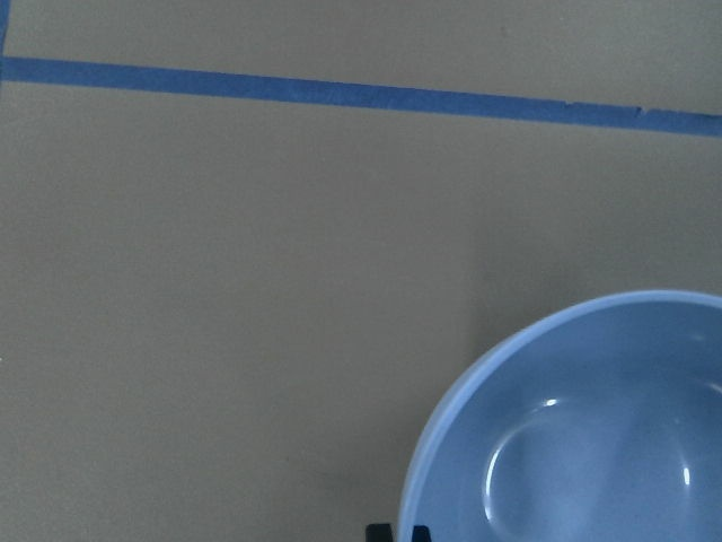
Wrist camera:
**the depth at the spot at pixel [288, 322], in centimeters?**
20.6 centimeters.

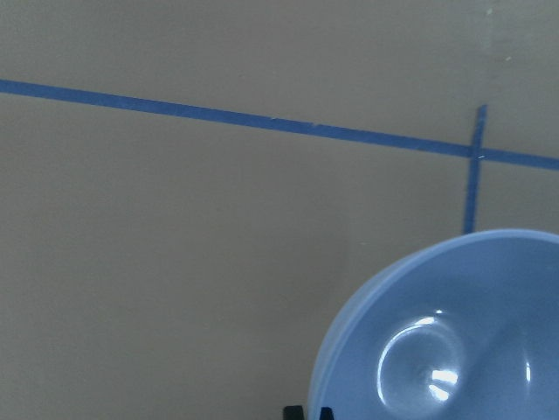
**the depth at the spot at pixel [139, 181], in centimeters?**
30.6 centimeters.

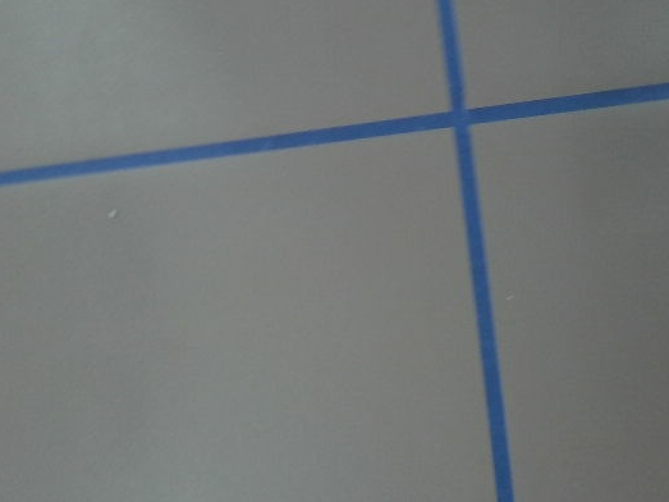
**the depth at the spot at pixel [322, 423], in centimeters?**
37.4 centimeters.

